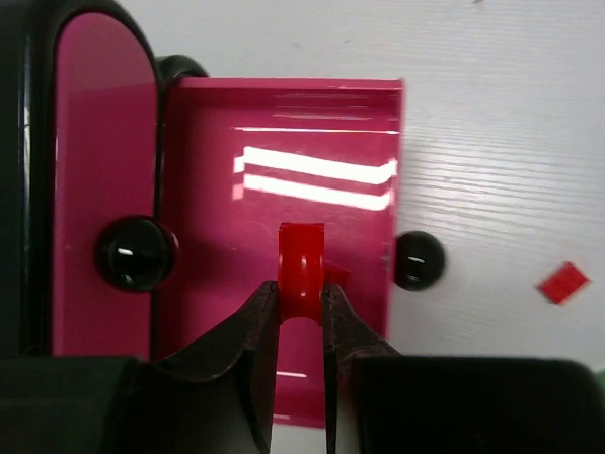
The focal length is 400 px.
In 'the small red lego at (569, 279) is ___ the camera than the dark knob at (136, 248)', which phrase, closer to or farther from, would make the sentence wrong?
Closer to.
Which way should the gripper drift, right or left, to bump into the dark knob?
Left.
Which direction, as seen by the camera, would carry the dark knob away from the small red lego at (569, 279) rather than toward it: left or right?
Left.
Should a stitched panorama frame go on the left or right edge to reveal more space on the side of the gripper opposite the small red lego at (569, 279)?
Left.
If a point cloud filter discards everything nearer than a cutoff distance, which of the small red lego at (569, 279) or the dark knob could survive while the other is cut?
The small red lego.
